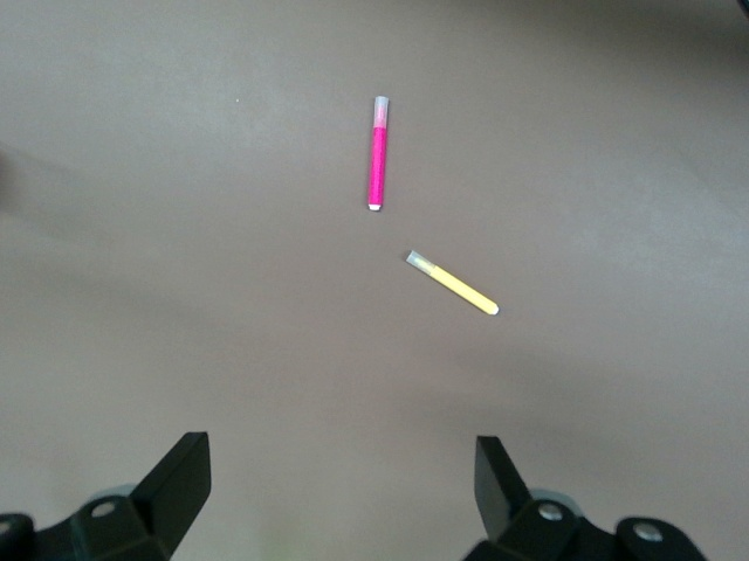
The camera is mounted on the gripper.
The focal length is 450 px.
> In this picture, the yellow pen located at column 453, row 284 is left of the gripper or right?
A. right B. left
A
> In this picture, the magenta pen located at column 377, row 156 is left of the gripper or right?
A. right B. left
A
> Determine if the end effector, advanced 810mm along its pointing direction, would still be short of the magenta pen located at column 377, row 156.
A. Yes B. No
B
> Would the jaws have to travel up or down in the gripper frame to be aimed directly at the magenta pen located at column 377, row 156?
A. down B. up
B
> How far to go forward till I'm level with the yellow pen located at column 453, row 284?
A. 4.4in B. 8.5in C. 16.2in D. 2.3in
C
